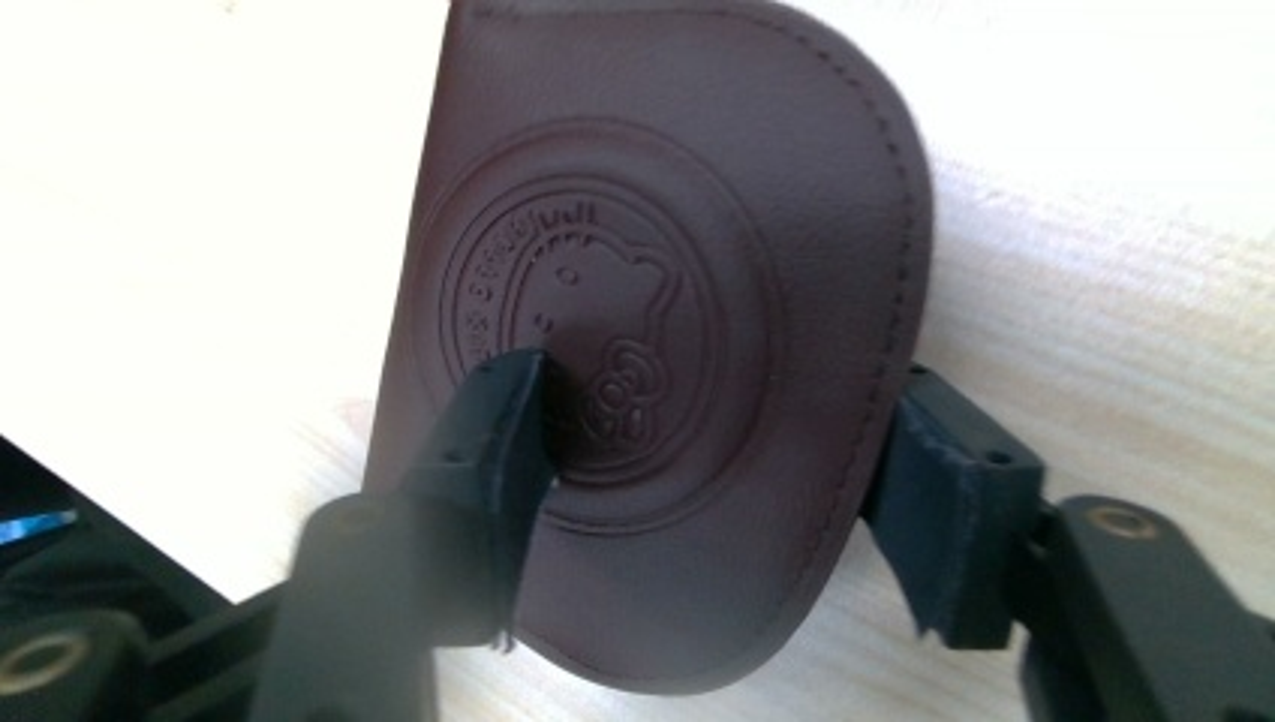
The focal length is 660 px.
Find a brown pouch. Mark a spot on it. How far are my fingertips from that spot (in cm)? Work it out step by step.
Where the fingertips would meet: pixel (688, 398), depth: about 11.2 cm
Brown pouch: pixel (672, 215), depth: about 9.3 cm
Ahead = object depth - fingertip depth = 9.3 - 11.2 = -1.9 cm
Right of the fingertips: about -0.4 cm
Down from the fingertips: about -2.7 cm
Straight-line distance = sqrt(ahead^2 + right^2 + down^2) = sqrt((-1.9)^2 + (-0.4)^2 + (-2.7)^2) = 3.3 cm
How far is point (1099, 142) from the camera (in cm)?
9.6
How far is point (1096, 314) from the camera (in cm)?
10.0
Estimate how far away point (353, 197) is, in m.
0.145
